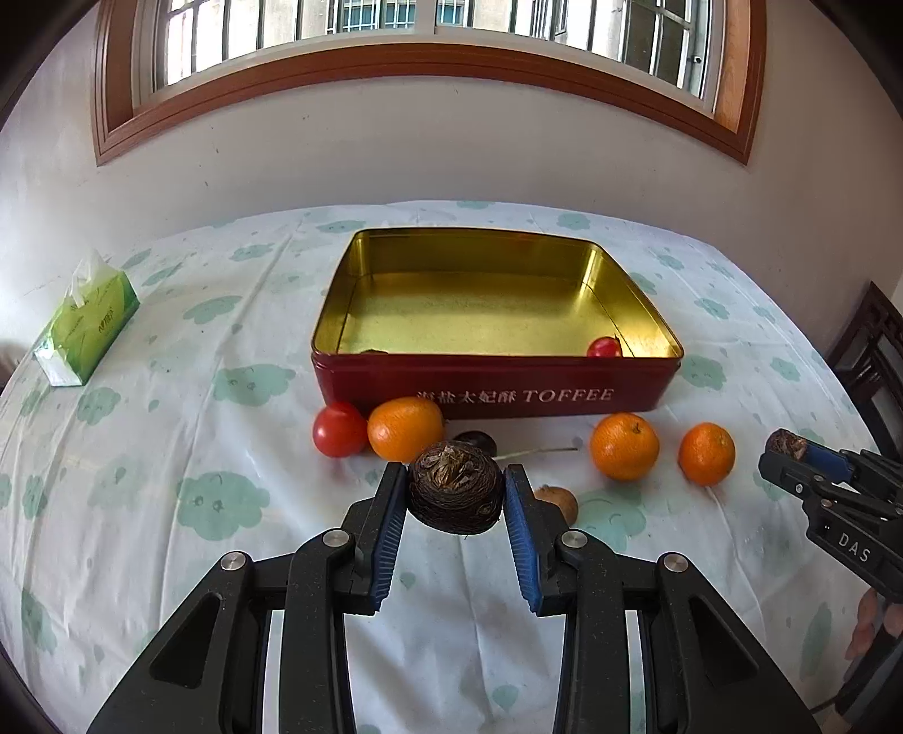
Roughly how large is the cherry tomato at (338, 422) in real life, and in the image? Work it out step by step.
Real size ~ 2.9 cm
Edge pixels: (338, 402), (340, 457)
Size in the image = sqrt((340 - 338)**2 + (457 - 402)**2) = 55 px
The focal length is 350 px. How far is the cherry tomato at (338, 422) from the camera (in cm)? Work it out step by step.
Distance = focal length * real size / size in the image = 350 * 2.9 / 55 = 18.5 cm
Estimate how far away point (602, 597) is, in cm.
5.6
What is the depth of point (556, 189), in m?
0.591
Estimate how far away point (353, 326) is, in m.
0.266
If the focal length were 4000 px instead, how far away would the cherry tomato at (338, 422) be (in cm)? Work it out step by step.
Distance = focal length * real size / size in the image = 4000 * 2.9 / 55 = 210.9 cm
